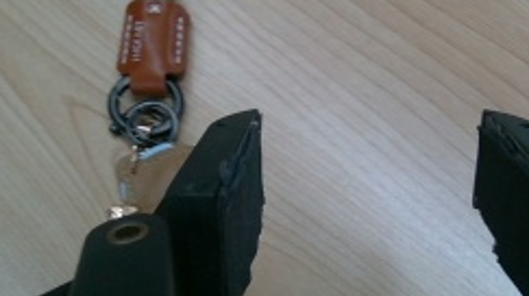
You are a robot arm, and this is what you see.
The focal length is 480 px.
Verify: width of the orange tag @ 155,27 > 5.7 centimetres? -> No.
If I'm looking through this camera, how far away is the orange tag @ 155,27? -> 186 millimetres.
